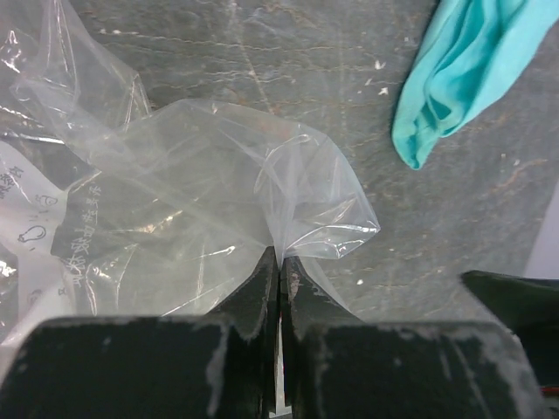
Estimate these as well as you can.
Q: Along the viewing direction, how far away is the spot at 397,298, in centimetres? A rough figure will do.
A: 43
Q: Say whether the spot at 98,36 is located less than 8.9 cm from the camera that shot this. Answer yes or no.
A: No
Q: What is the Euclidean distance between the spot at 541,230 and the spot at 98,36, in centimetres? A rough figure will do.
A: 75
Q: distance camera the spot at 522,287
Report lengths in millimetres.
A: 230
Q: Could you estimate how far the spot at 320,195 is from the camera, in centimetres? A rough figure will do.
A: 31
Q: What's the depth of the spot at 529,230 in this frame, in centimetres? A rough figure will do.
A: 60
